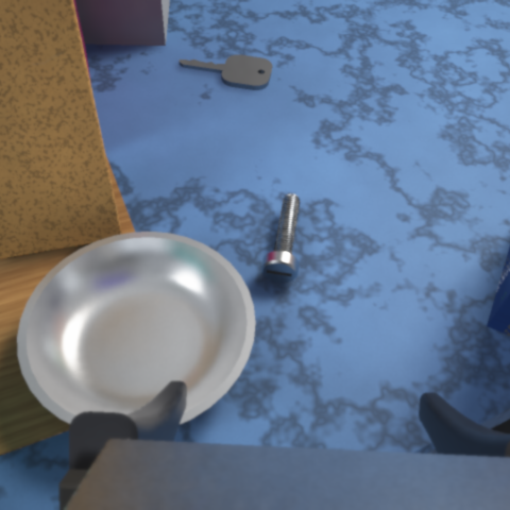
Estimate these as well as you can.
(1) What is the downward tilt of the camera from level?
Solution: Approximately 53 deg.
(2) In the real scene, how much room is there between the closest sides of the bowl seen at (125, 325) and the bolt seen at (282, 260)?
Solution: Approximately 1.7 cm.
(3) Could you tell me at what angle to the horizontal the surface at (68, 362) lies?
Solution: Approximately 35 deg.
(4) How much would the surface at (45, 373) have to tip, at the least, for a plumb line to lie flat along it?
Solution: Approximately 35 deg.
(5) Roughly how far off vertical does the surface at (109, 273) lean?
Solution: Approximately 47 deg.
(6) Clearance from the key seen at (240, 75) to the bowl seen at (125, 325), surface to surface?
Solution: Approximately 12.5 cm.
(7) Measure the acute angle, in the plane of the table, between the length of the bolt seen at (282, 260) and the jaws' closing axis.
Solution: Approximately 84 deg.
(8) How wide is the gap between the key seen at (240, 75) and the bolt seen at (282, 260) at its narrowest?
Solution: Approximately 8.9 cm.
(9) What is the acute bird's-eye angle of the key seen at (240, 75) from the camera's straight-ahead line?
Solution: Approximately 83 deg.
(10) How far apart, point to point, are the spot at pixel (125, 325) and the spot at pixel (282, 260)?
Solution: Approximately 6.5 cm.
